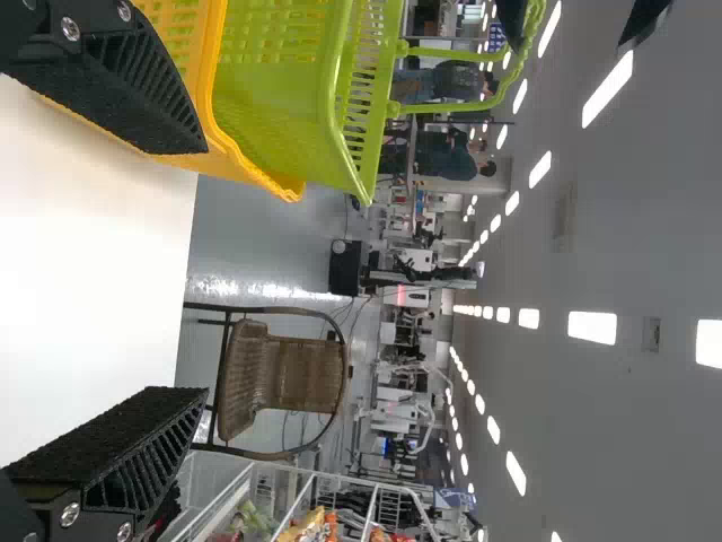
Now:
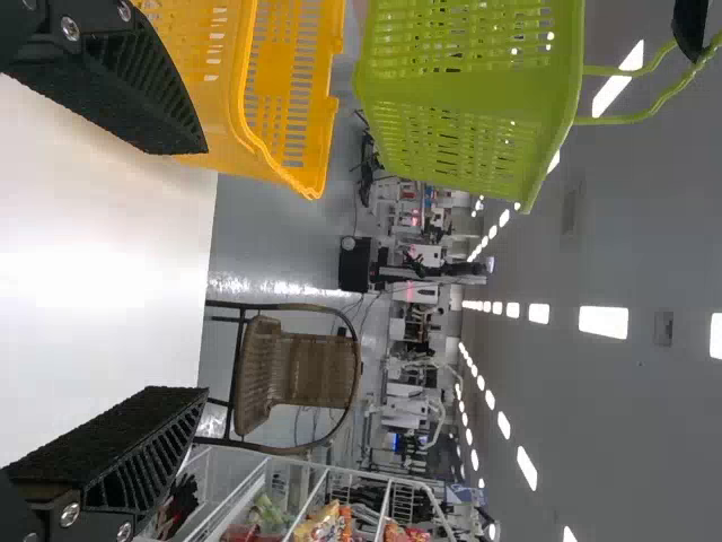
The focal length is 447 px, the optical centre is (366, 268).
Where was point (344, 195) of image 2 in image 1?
[335, 200]
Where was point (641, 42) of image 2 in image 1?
[630, 51]
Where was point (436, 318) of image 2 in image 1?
[426, 323]
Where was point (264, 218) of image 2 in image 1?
[253, 220]
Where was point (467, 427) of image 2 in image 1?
[457, 432]
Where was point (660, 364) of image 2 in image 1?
[647, 370]
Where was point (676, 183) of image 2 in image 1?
[664, 191]
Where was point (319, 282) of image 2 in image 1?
[309, 286]
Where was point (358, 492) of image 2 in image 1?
[345, 497]
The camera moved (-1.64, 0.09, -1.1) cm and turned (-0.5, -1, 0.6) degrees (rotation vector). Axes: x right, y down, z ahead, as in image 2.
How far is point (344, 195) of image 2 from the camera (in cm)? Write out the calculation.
Same point in image 1: (335, 200)
Lens distortion: small
Corrected for the turn = (335, 200) rotated by (0.5, 1, -0.6) degrees = (342, 196)
Shift in x = 342 − 344 = -2 px, too small to triangulate
Depth by eye ≈ 464.3 cm
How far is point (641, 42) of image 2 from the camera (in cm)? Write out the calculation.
Same point in image 1: (630, 51)
Lens distortion: small
Corrected for the turn = (630, 51) rotated by (0.5, 1, -0.6) degrees = (639, 41)
Shift in x = 639 − 641 = -2 px, too small to triangulate
Depth by eye ≈ 395.5 cm
